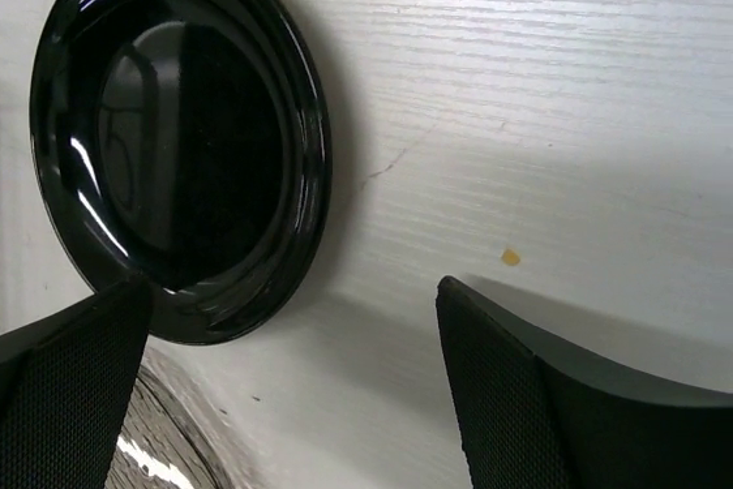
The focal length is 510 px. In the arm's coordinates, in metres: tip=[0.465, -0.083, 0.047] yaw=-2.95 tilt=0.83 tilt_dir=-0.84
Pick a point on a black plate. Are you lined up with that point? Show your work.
Black plate: pixel (179, 131)
Going straight down, the gripper lands at: (348, 259)
Offset right in the image ~ -0.070 m
Offset up in the image ~ 0.044 m
Image right, in the arm's axes = (cos(yaw), sin(yaw)) = (cos(-2.95), sin(-2.95)) = (-0.982, -0.190)
Image up, in the arm's axes = (-sin(yaw), cos(yaw)) = (0.190, -0.982)
Move = offset right * image right + offset up * image up = -0.070 * (-0.982, -0.190) + 0.044 * (0.190, -0.982) = (0.077, -0.030) m
Target = tip + move = (0.465, -0.083) + (0.077, -0.030) = (0.542, -0.113) m
Length of the move = sqrt(0.077**2 + (-0.030)**2) = 0.083 m
Lined up (within 0.02 m)? 0.083 >= 0.02, so no
